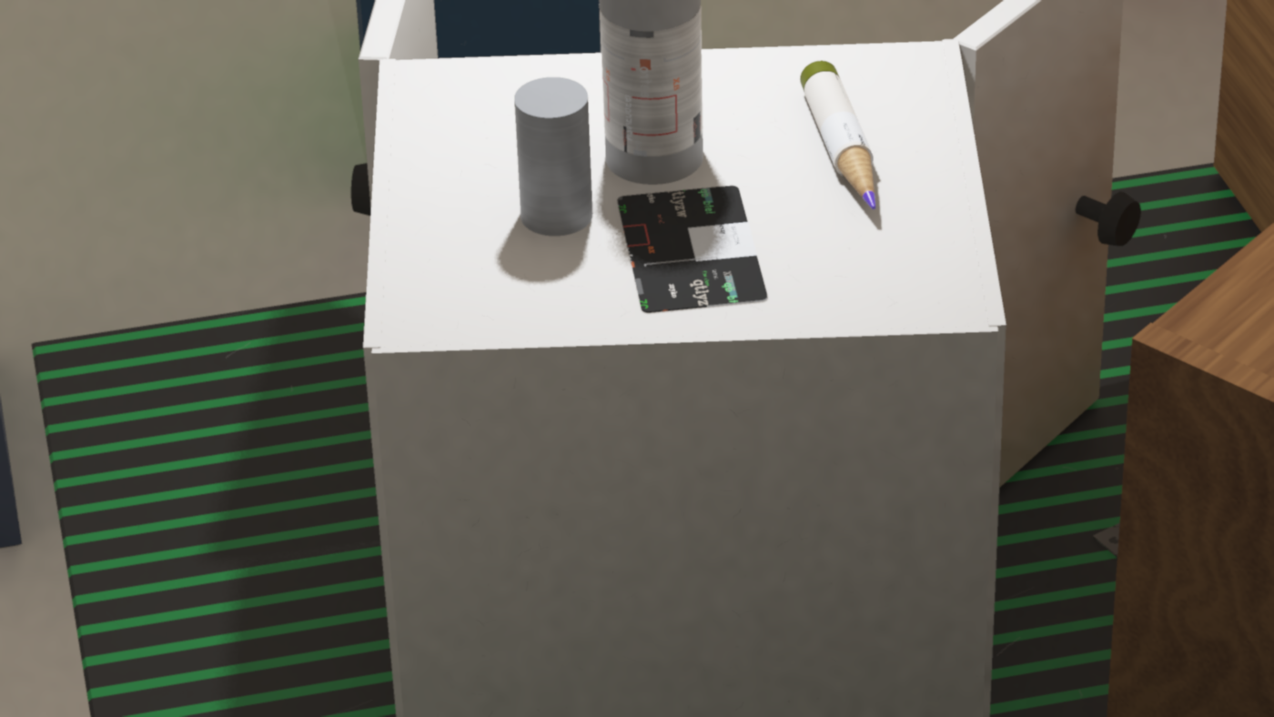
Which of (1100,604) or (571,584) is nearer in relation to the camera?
(571,584)

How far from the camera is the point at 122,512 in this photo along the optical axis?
6.354 feet

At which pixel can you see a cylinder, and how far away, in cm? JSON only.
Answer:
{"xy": [553, 156], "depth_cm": 160.0}

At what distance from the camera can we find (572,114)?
1590 millimetres

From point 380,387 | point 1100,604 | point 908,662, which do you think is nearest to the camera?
point 380,387

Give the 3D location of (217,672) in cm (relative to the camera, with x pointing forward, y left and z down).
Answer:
(183.7, 20.5, 15.4)

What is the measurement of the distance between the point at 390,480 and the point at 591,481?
86mm

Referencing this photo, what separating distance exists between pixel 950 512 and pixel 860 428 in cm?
6.2

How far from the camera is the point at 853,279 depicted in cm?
159.4

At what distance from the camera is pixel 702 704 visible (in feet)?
5.534

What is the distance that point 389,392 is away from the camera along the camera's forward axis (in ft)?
5.167

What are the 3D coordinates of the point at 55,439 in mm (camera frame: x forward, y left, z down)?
(1986, 308, 43)

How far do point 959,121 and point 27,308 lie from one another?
1.968 meters

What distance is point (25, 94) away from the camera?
380.9cm

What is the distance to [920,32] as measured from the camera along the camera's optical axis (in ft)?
12.655

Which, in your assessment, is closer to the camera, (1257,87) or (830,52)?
(830,52)

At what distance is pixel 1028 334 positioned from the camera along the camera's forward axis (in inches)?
74.42

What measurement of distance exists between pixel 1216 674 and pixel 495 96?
41.5 centimetres
